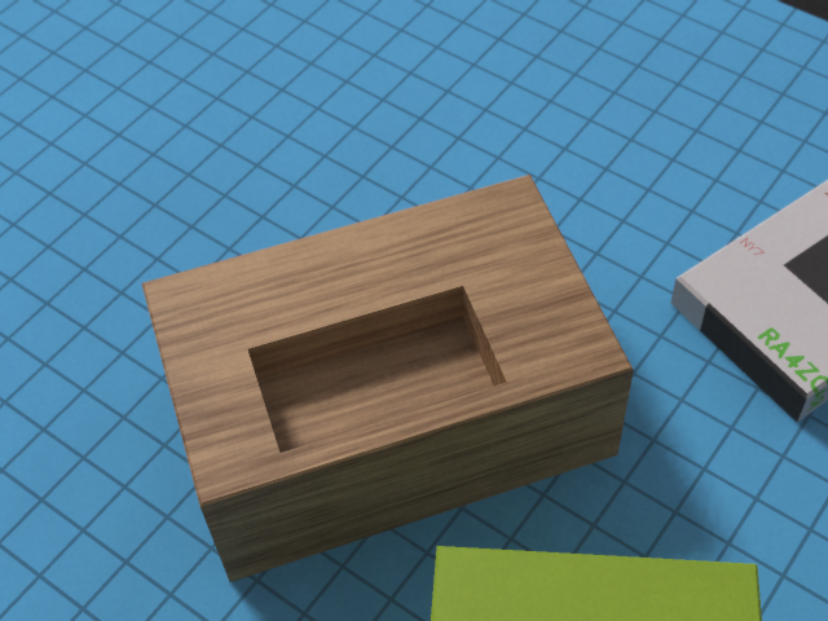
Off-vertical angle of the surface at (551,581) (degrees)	90
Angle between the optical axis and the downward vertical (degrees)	36
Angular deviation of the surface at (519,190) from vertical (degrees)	90
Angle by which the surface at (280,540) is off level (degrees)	90
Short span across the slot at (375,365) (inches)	1.0
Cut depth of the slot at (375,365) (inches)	0.5
